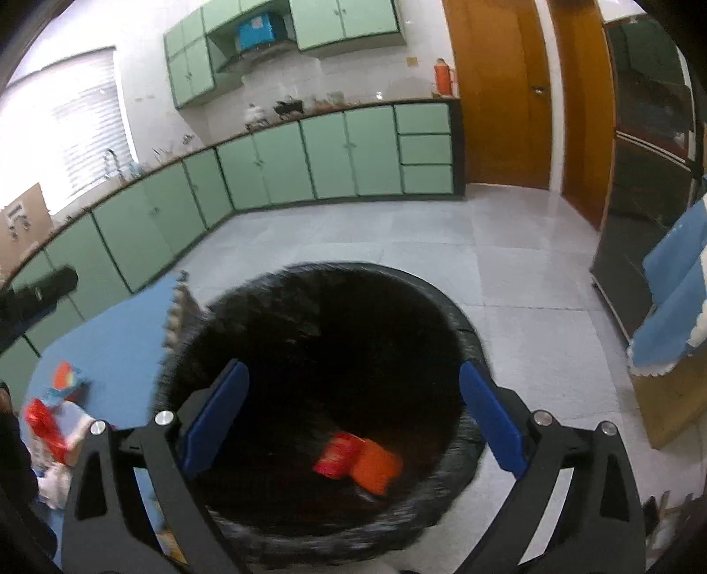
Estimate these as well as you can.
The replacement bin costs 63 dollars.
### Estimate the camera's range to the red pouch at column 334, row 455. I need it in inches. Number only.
13.7

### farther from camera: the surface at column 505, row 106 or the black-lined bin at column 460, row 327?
surface at column 505, row 106

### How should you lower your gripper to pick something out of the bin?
Go straight down through the middle of the opening so your fingers don't snag the plastic liner.

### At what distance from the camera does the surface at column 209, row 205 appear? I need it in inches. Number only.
81.9

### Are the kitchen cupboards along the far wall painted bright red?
No, they are pale green.

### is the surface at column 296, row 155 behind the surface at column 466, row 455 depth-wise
Yep

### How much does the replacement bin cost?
63 dollars

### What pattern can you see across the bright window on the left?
Horizontal stripes

